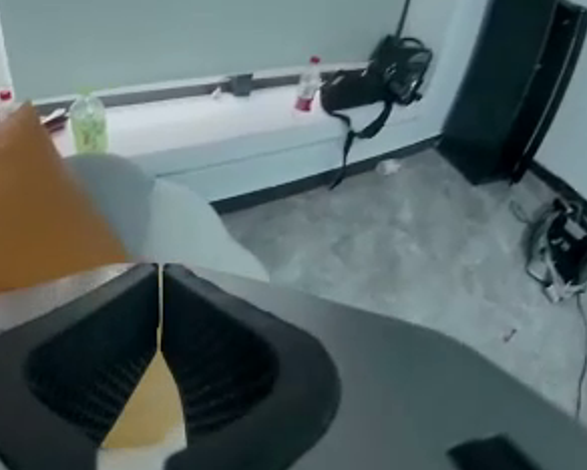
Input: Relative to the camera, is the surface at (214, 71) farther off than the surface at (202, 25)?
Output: yes
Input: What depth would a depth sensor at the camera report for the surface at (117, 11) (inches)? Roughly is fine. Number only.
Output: 22
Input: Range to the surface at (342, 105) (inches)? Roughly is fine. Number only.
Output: 46
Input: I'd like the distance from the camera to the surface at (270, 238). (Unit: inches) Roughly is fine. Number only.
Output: 47
